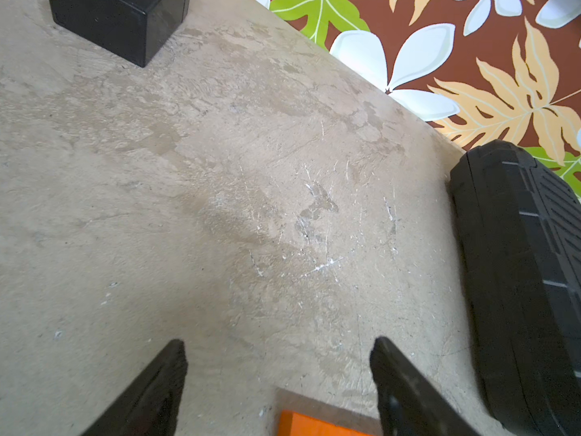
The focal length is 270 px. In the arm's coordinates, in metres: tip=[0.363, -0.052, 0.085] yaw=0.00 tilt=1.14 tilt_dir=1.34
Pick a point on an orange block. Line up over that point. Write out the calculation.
Orange block: at (303, 430)
Where the gripper would land: (224, 372)
Offset right in the picture ≈ 0.041 m
Offset up in the picture ≈ -0.024 m
Picture right, in the arm's axes = (cos(yaw), sin(yaw)) = (cos(0.00), sin(0.00)) = (1.000, 0.000)
Picture up, in the arm's axes = (-sin(yaw), cos(yaw)) = (0.000, 1.000)
Move = offset right × picture right + offset up × picture up = 0.041 × (1.000, 0.000) + (-0.024) × (0.000, 1.000) = (0.041, -0.024) m
New position = tip + move = (0.363, -0.052) + (0.041, -0.024) = (0.404, -0.076) m
Distance to move = √(0.041² + (-0.024)²) = 0.048 m
Lined up to begin with (within 0.02 m)? 0.048 ≥ 0.02, so no
